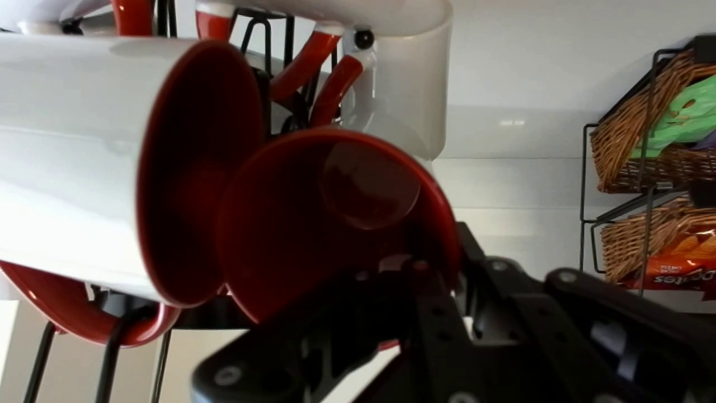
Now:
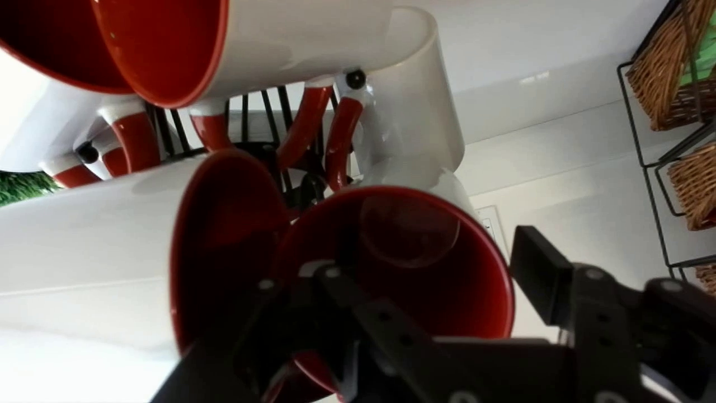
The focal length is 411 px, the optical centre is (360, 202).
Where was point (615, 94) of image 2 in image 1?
[576, 151]
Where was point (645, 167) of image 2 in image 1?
[584, 222]
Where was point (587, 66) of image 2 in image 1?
[559, 116]
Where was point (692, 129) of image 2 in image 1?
[631, 197]
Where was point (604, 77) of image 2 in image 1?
[571, 132]
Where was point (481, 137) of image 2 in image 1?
[450, 155]
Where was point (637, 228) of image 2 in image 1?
hidden
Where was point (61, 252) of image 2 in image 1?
[40, 95]
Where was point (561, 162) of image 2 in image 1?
[514, 198]
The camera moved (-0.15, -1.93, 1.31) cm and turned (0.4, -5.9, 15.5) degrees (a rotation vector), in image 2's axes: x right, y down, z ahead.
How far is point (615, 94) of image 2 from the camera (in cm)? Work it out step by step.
Match in image 1: (576, 151)
Lens distortion: small
Without the rotation = (576, 151) rotated by (-0.4, 5.9, -15.5) degrees = (609, 86)
Parallax in y = 86 - 94 = -8 px, too small to triangulate
Estimated depth ≈ 72.4 cm
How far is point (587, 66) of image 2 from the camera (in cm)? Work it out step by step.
Match in image 1: (559, 116)
Lens distortion: small
Without the rotation = (559, 116) rotated by (-0.4, 5.9, -15.5) degrees = (581, 56)
Parallax in y = 56 - 66 = -10 px
Pixels from centre = 56 - 202 = -146 px
Depth = (focal length × move down - pixels from centre × move ahead) / parallax = (411 × (-1.93) - (-146) × 1.31) / (-10) = (-793.23 - (-191.26)) / (-10) = -601.97 / (-10) = 60.2 cm
